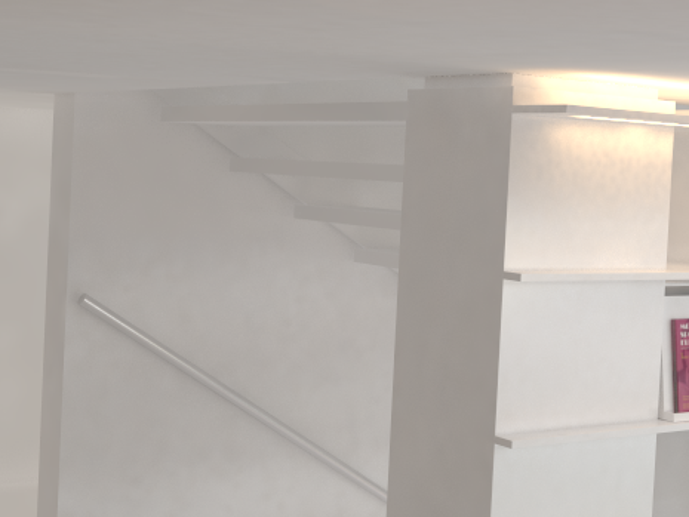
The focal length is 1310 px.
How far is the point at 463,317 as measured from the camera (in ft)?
8.91

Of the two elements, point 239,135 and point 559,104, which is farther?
point 239,135

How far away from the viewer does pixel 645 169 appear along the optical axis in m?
2.82

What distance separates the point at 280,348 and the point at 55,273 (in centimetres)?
91

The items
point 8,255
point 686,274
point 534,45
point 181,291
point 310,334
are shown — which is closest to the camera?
point 534,45

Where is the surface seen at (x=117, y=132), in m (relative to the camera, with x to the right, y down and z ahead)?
(-0.78, -0.43, 4.49)

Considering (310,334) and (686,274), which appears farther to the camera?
(310,334)

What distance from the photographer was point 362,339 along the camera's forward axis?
16.9ft

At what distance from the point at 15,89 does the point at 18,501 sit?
2462 mm

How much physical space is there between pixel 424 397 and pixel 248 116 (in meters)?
1.50

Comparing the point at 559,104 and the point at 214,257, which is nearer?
the point at 559,104

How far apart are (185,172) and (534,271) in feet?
7.39

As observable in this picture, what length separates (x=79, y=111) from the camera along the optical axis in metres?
4.41

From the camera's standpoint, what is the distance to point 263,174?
484 centimetres

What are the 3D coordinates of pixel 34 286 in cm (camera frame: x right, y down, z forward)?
(-151, 14, 642)

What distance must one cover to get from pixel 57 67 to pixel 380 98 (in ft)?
6.96

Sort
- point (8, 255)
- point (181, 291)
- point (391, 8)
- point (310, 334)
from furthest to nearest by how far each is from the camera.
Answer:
point (8, 255), point (310, 334), point (181, 291), point (391, 8)

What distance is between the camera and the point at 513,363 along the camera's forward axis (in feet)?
8.68

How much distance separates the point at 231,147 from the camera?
4.70 meters

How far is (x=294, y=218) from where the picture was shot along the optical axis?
16.2ft

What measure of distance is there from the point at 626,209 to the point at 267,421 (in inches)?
93.2

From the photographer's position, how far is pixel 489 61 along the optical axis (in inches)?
93.7

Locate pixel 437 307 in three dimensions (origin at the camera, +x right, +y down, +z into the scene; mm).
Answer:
(197, 103, 2782)
